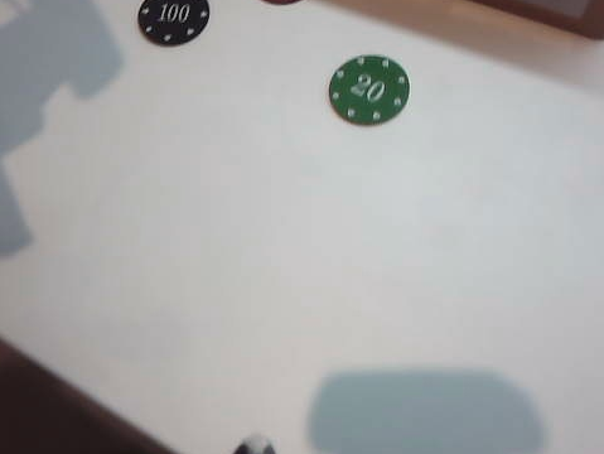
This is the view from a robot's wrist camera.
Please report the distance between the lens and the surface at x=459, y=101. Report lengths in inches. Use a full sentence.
The surface at x=459, y=101 appears at a camera distance of 10.5 in.
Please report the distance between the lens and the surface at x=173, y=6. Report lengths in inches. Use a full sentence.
The surface at x=173, y=6 appears at a camera distance of 12.0 in.
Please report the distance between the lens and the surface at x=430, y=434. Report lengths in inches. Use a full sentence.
The surface at x=430, y=434 appears at a camera distance of 8.7 in.
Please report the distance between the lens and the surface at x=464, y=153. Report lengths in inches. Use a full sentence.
The surface at x=464, y=153 appears at a camera distance of 10.2 in.
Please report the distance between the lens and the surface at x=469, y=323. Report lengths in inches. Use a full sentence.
The surface at x=469, y=323 appears at a camera distance of 9.2 in.
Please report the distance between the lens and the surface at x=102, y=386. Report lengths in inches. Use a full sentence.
The surface at x=102, y=386 appears at a camera distance of 9.6 in.
